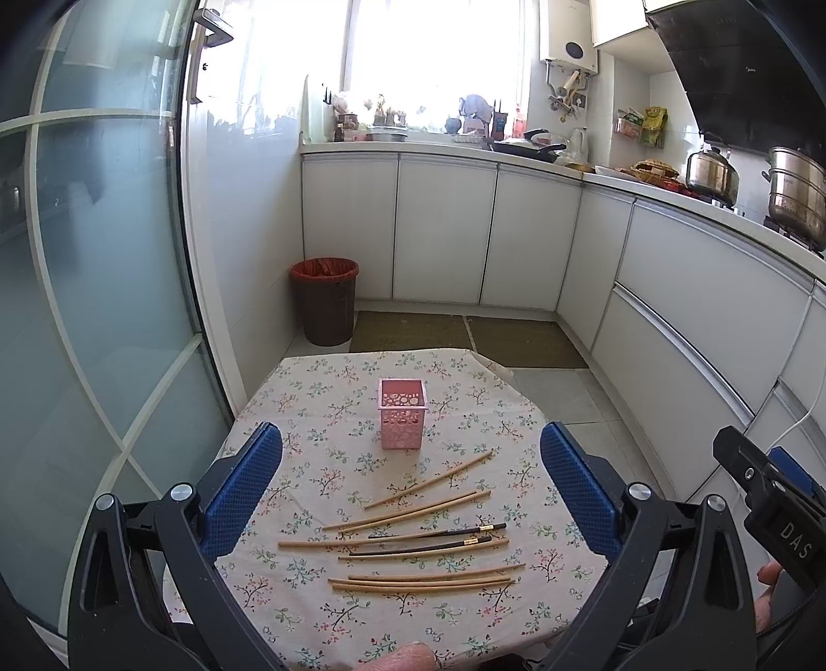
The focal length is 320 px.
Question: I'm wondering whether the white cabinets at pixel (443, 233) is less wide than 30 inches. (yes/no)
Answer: yes

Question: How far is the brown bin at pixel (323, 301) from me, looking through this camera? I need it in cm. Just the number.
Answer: 113.6

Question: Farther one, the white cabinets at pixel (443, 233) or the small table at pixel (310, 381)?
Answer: white cabinets

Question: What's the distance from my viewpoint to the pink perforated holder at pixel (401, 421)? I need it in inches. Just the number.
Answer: 19.5

